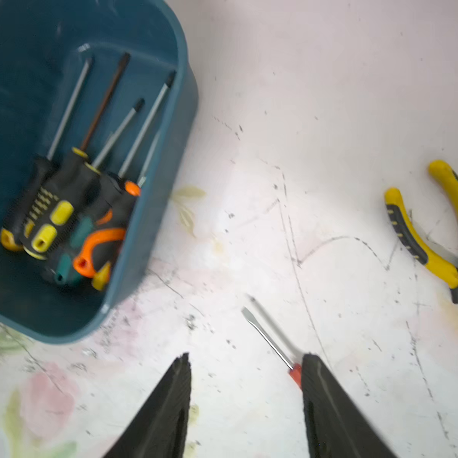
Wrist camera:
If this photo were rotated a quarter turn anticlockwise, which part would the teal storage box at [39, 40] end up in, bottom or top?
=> bottom
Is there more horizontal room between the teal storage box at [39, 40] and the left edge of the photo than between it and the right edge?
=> no
